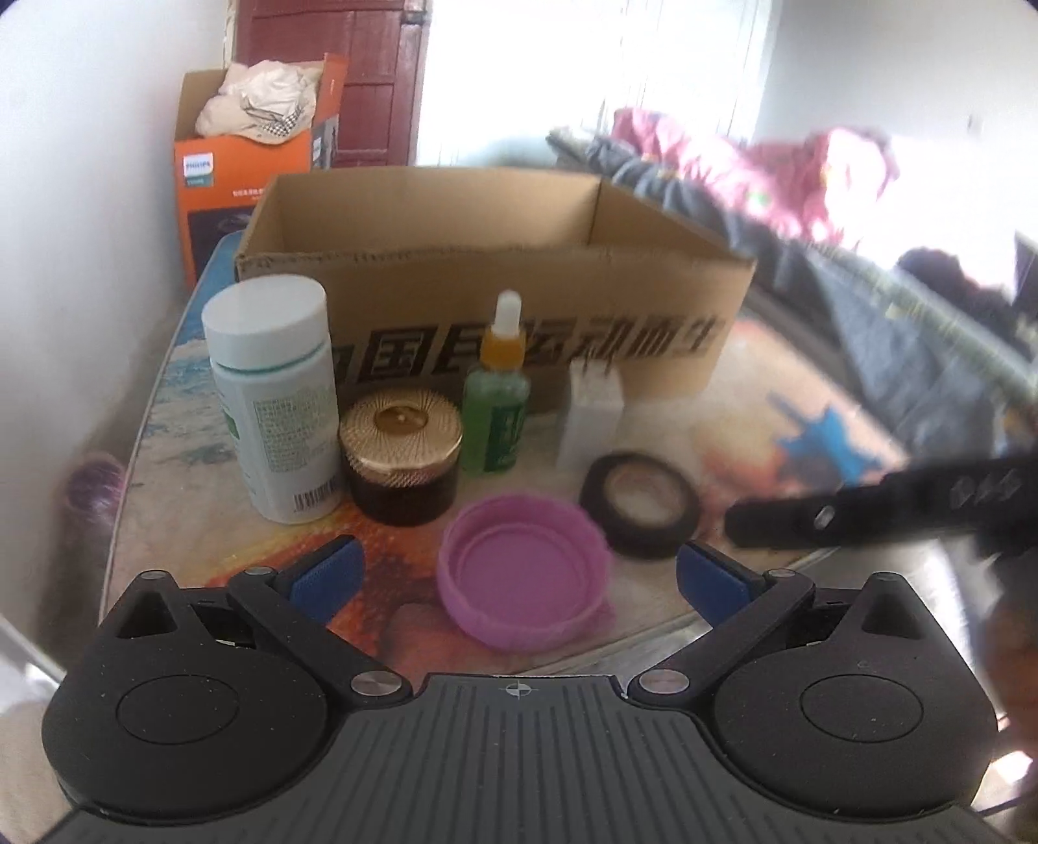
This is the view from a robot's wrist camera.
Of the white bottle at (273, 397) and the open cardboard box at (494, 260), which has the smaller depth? The white bottle.
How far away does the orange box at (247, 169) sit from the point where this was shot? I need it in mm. Estimated at 988 mm.
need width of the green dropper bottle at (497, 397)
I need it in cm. It measures about 3.0 cm.
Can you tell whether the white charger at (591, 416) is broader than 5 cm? no
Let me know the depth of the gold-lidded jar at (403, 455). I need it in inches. Around 7.8 in.
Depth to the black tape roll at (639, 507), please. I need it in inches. Roughly 9.3 in from the viewpoint.
